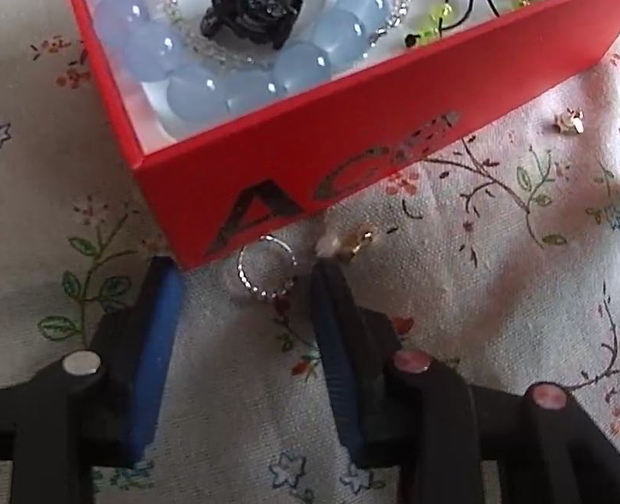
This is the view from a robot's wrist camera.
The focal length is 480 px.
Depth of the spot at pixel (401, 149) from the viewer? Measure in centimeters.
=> 11.5 centimeters.
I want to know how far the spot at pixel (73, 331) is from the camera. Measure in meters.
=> About 0.108 meters from the camera.
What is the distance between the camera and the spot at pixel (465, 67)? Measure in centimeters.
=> The spot at pixel (465, 67) sits about 9.3 centimeters away.
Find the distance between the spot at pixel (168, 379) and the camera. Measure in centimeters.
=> Estimated at 11.0 centimeters.
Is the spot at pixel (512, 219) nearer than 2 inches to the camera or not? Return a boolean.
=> False
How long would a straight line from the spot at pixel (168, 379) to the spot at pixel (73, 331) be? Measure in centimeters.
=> My estimate is 2.7 centimeters.
